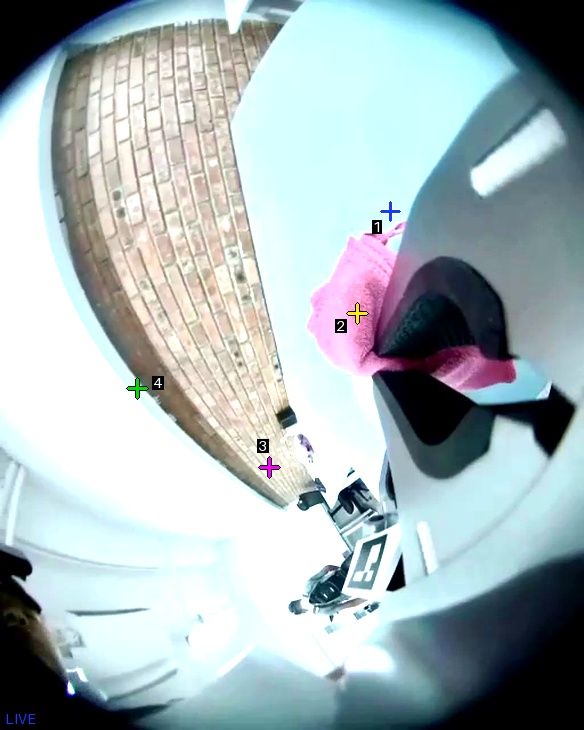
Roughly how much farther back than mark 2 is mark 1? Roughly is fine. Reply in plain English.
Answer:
The gap is 4 cm.
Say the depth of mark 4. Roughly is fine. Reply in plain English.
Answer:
Looks like 55 cm.
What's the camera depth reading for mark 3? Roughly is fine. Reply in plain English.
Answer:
Estimated at 152 cm.
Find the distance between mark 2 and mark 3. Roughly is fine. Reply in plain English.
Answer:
Just about 179 cm.
